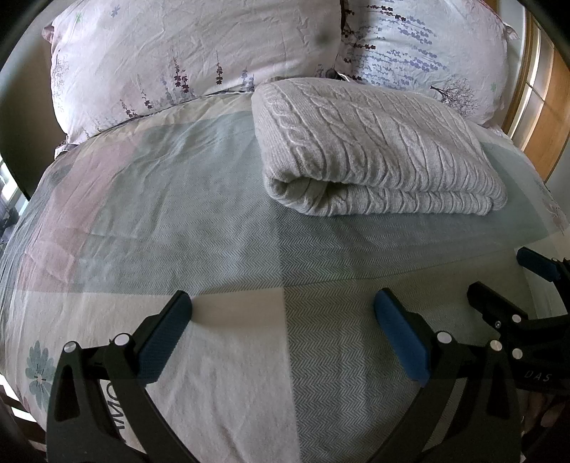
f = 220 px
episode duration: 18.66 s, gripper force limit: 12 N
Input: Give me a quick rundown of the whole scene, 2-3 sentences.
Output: The camera looks over a bed covered with a spread in muted blue-grey, beige and pink blocks. A light grey cable-knit textile lies folded near two pillows with floral and script prints. Black gripper parts with blue pads show along the bottom and right edges.
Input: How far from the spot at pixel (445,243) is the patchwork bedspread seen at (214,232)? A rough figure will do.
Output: I get 6 inches.
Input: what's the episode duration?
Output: 18.66 s
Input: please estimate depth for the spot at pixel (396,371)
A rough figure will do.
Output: Roughly 3 inches from the viewpoint.
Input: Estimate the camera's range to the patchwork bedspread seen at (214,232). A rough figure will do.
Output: Depth: 5 inches.
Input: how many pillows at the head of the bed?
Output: Two
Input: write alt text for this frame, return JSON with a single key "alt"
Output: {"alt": "Wrist camera view of a folded cable-knit item on a bed with patterned pillows, with black gripper fingers in the foreground"}
